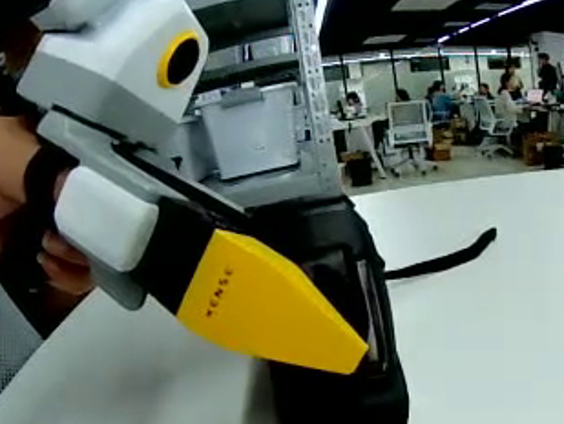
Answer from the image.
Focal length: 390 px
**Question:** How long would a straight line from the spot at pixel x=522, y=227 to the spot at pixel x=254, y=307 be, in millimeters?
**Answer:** 283 mm

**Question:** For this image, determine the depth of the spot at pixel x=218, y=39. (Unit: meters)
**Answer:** 1.289 m

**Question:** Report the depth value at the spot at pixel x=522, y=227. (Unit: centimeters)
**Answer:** 28.6 cm

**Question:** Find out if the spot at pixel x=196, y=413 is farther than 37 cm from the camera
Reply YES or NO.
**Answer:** NO

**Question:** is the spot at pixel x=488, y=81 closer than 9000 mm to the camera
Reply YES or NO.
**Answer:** YES

